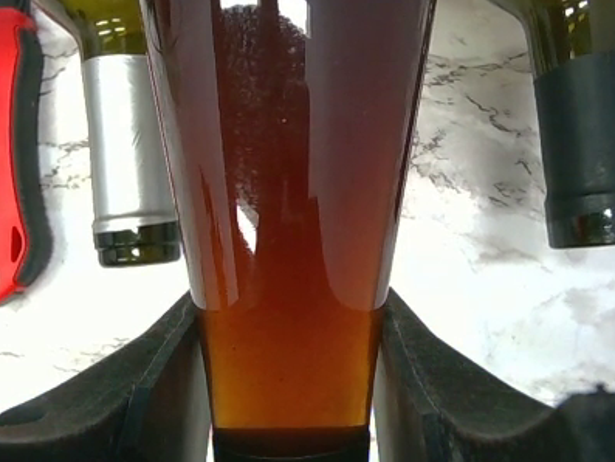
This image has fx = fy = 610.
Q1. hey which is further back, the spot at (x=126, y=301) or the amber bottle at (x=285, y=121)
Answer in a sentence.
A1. Of the spot at (x=126, y=301) and the amber bottle at (x=285, y=121), the one farther from the camera is the spot at (x=126, y=301).

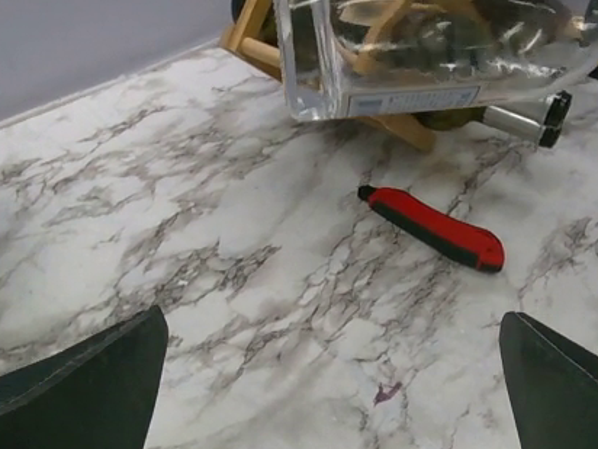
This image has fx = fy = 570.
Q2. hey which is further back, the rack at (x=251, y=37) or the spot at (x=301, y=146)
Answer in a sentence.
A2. Of the rack at (x=251, y=37) and the spot at (x=301, y=146), the one farther from the camera is the spot at (x=301, y=146).

